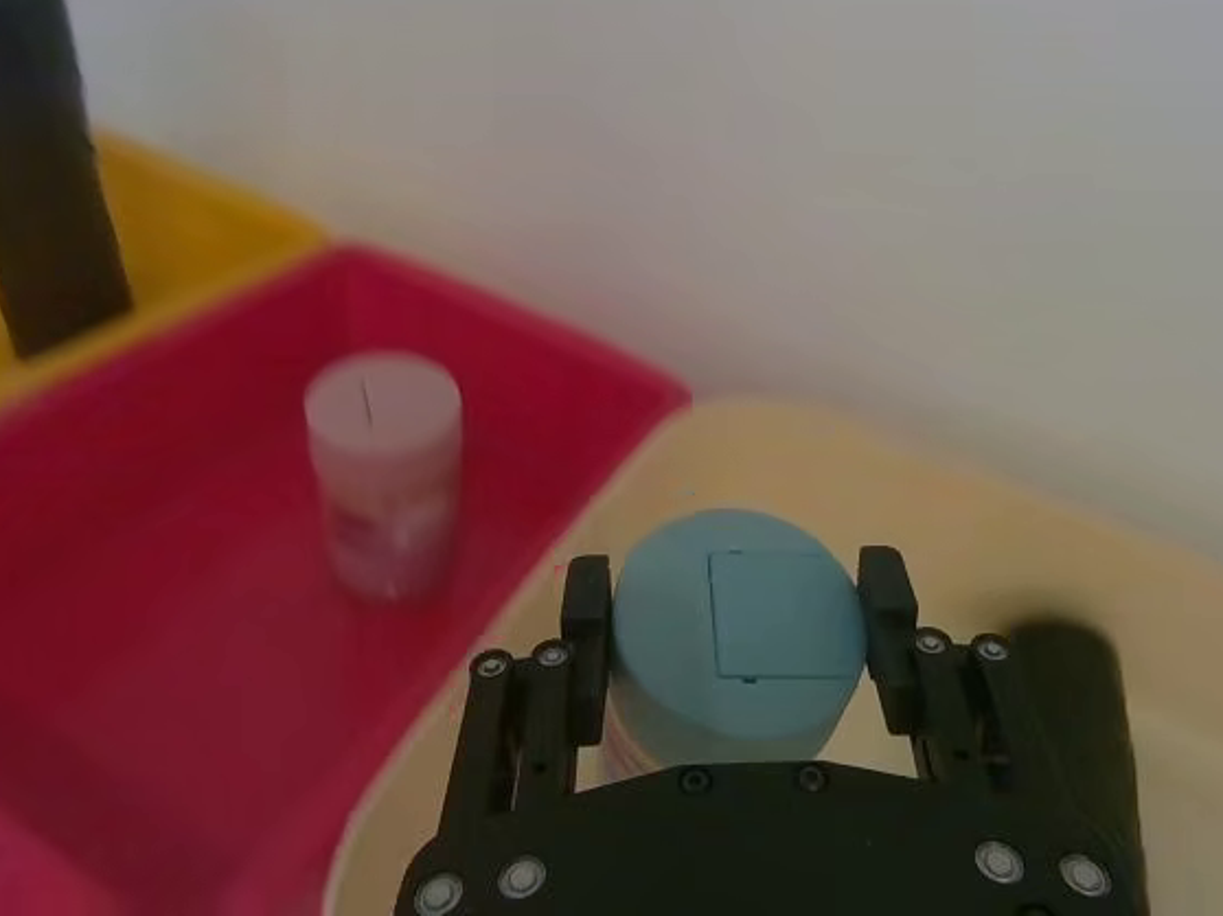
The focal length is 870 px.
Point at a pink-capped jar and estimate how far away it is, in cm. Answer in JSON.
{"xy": [380, 410], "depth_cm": 28.3}
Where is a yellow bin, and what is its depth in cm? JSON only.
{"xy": [200, 237], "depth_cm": 40.7}
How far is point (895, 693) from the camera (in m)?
0.146
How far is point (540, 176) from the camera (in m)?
0.412
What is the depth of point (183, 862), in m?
0.240
